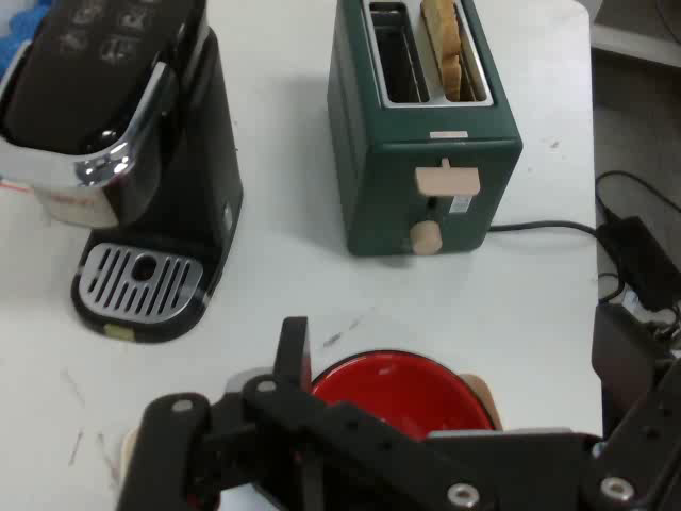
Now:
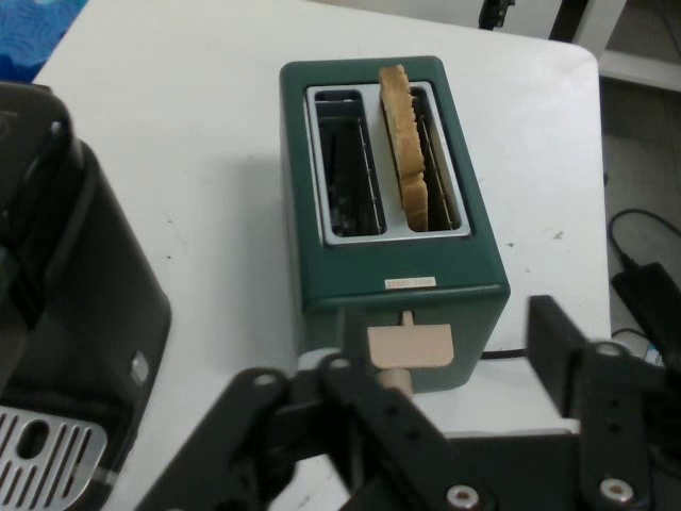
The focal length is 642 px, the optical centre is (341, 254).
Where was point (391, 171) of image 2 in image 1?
[431, 60]
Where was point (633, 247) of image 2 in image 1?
[616, 204]
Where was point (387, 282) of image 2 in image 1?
[431, 133]
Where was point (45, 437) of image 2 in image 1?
[153, 267]
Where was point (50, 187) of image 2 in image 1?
[196, 39]
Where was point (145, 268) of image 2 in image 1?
[233, 138]
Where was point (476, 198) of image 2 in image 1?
[497, 82]
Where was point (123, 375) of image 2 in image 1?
[220, 215]
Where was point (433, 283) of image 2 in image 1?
[466, 135]
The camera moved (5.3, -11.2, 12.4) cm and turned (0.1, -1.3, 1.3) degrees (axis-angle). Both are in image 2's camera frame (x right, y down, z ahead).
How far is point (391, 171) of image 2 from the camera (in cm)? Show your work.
In image 1: (431, 60)
Lens distortion: small
Without the rotation = (431, 60) rotated by (-0.1, 1.3, -1.3) degrees = (441, 58)
Disparity in y = 58 - 171 = -113 px
Pixels from centre = 58 - 254 = -196 px
Depth = (focal length * move down - pixels from centre * move ahead) / disparity = (642 * (-11.2) - (-196) * 12.4) / (-113) = (-7190.4 - (-2430.4)) / (-113) = -4760 / (-113) = 42.1 cm
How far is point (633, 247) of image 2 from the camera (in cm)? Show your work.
In image 1: (616, 204)
Lens distortion: small
Without the rotation = (616, 204) rotated by (-0.1, 1.3, -1.3) degrees = (632, 198)
Disparity in y = 198 - 247 = -49 px
Pixels from centre = 198 - 254 = -56 px
Depth = (focal length * move down - pixels from centre * move ahead) / disparity = (642 * (-11.2) - (-56) * 12.4) / (-49) = (-7190.4 - (-694.4)) / (-49) = -6496 / (-49) = 132.6 cm
